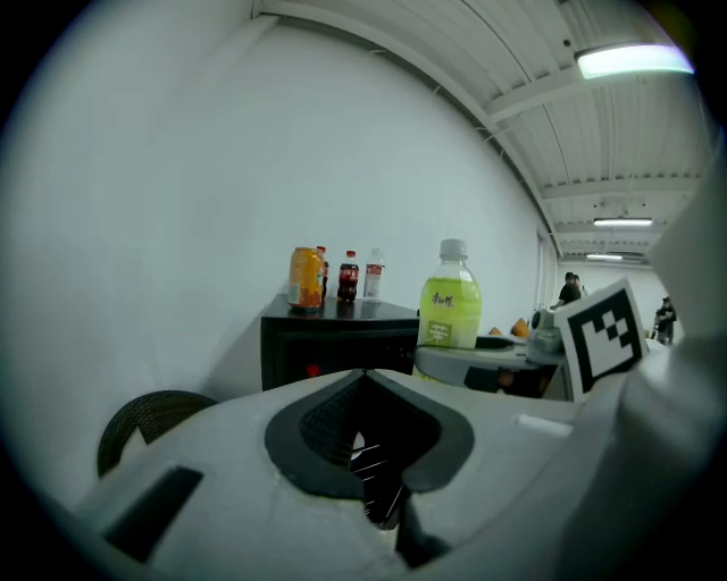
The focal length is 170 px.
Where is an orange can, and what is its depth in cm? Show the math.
Pixel: (307, 261)
Opposite edges: (290, 277), (323, 279)
Size in the image = √((323 - 290)² + (279 - 277)²) = 33 px
True size ≈ 6.0 cm
Depth = focal length · true size / size in the image = 170 · 6.0 / 33 = 30.9 cm
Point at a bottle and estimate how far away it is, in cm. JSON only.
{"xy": [349, 269], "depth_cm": 52.0}
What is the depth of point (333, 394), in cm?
7.5
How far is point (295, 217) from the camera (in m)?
0.579
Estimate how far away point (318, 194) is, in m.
0.606
